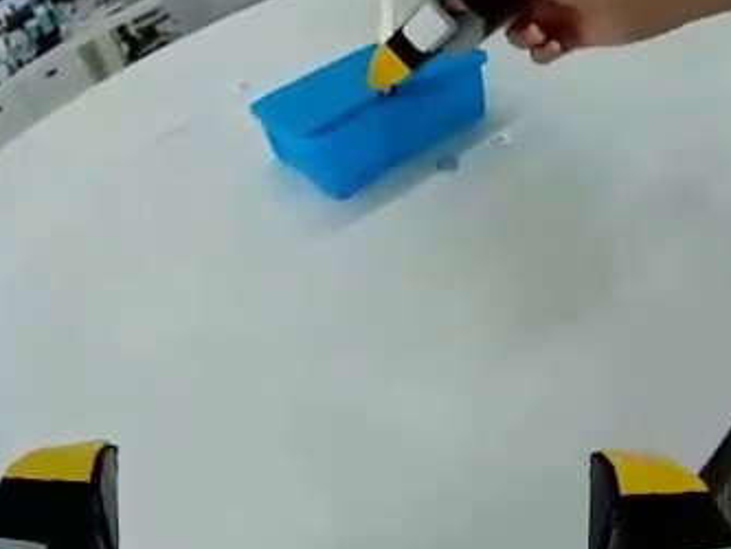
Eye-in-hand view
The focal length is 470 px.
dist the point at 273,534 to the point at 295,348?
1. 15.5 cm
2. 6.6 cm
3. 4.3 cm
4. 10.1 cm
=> 4. 10.1 cm
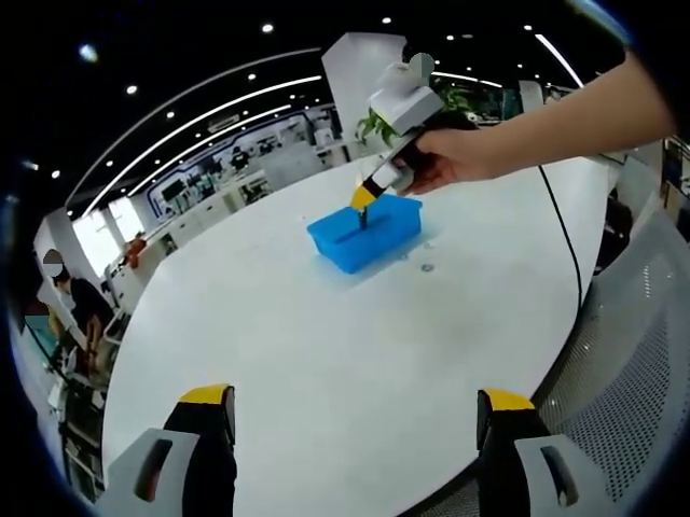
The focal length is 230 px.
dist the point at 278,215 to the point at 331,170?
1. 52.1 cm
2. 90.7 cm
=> 1. 52.1 cm
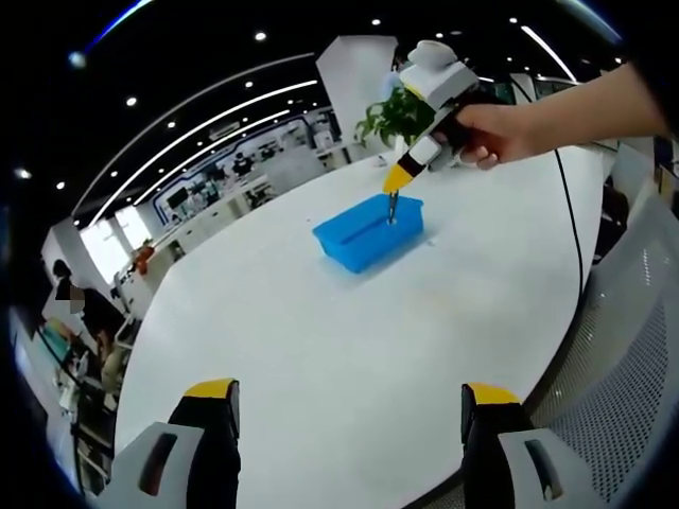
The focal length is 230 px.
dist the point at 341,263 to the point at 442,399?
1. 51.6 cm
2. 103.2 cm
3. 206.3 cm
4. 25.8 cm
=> 4. 25.8 cm
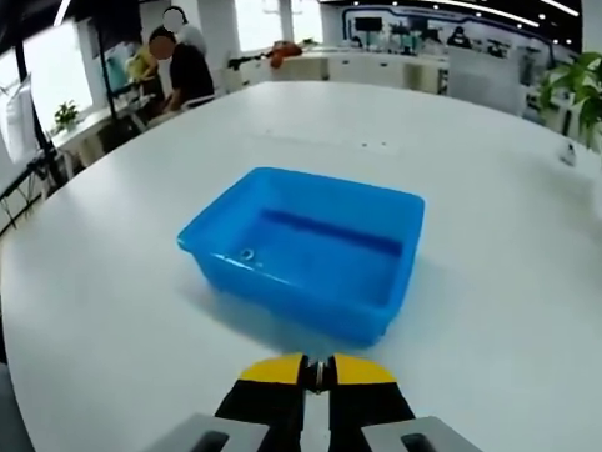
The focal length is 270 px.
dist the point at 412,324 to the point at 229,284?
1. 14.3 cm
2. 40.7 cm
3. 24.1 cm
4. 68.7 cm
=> 1. 14.3 cm
